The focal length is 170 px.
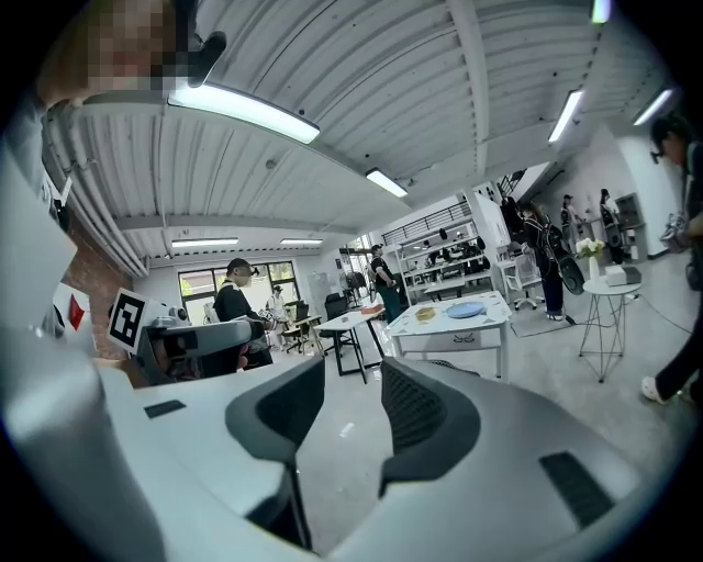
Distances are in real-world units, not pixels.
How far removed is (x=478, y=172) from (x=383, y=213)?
105.02 inches

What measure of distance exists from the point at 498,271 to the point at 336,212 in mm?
3930

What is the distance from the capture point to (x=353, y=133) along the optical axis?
1.64 metres

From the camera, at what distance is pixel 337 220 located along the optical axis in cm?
411.2

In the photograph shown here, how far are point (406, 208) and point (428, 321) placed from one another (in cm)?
404.3

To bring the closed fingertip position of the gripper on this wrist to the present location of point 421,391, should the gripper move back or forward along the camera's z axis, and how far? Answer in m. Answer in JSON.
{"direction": "back", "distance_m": 0.042}

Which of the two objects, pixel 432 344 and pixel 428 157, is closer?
pixel 432 344

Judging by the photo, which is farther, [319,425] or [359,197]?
[359,197]

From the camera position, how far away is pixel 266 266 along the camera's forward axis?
455.7cm

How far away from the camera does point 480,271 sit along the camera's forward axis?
335.7cm

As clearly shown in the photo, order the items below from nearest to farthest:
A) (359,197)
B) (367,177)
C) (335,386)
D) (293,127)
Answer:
(293,127)
(335,386)
(367,177)
(359,197)

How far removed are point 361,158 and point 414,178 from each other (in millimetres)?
1016

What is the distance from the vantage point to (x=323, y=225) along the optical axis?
423.1cm

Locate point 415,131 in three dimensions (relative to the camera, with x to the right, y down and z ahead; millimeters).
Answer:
(858, -1973, 1737)

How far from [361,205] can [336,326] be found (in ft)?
9.76

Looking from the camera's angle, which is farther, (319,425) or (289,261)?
(289,261)

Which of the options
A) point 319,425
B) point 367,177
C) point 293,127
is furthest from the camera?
point 367,177

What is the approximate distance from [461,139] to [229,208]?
3997mm

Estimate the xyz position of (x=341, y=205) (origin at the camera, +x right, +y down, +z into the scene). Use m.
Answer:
(-0.262, -1.576, 3.538)

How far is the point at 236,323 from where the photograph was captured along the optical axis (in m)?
0.16

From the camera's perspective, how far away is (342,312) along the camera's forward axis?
10.554 feet

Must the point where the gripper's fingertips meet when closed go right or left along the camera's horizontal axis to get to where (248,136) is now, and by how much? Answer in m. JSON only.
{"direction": "left", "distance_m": 1.071}

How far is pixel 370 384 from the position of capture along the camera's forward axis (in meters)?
1.68

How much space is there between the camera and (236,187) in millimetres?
1898

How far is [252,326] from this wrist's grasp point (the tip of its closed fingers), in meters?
0.13

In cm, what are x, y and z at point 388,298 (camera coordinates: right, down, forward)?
(61.4, 38.4, 279.5)

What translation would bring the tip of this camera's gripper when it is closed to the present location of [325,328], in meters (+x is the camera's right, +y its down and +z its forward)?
(-0.306, 0.561, 1.737)
